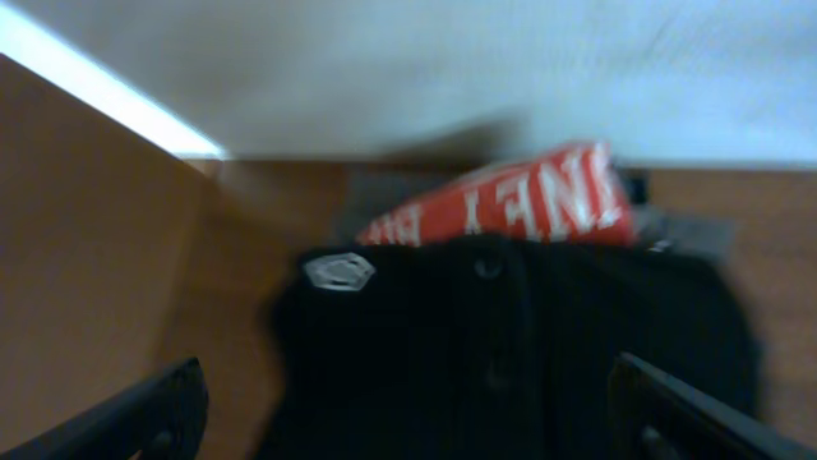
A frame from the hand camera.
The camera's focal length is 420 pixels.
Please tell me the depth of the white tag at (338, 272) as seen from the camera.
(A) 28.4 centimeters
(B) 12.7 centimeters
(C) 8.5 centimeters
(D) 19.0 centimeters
(D) 19.0 centimeters
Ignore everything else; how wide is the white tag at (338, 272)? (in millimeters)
17 millimeters
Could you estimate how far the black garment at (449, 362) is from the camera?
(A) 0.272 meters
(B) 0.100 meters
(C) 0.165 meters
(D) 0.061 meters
(C) 0.165 meters
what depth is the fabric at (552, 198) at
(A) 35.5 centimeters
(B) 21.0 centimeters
(B) 21.0 centimeters
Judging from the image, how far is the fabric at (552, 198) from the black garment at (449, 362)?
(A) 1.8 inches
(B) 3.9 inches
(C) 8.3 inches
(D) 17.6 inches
(B) 3.9 inches
